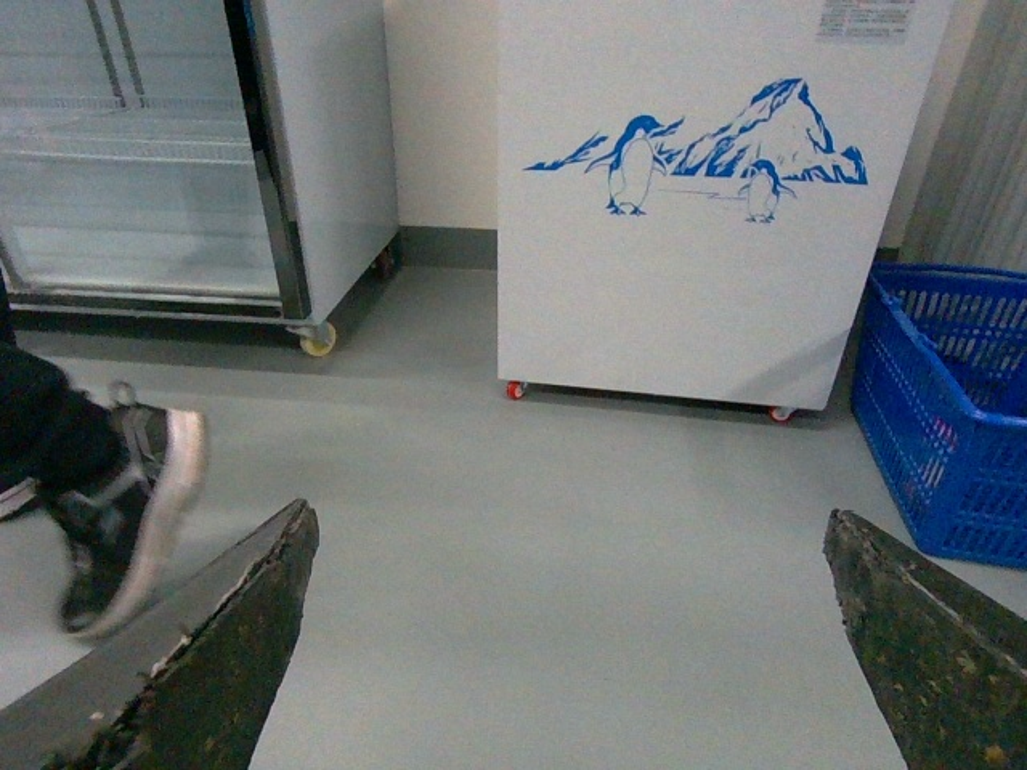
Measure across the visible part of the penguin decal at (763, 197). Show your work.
True size ≈ 6.2 cm
Edges: (746, 173), (774, 212)
Size in the image = √((774 − 746)² + (212 − 173)²) = 48 px
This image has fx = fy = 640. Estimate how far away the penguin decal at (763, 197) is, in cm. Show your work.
Distance from the camera = focal length × true size ÷ size in the image = 640 × 6.2 ÷ 48 = 82.7 cm
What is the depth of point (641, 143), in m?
0.799
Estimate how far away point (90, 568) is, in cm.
72.0
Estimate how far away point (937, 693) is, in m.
0.077
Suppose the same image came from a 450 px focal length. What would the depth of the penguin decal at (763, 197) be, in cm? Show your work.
Distance from the camera = focal length × true size ÷ size in the image = 450 × 6.2 ÷ 48 = 58.1 cm
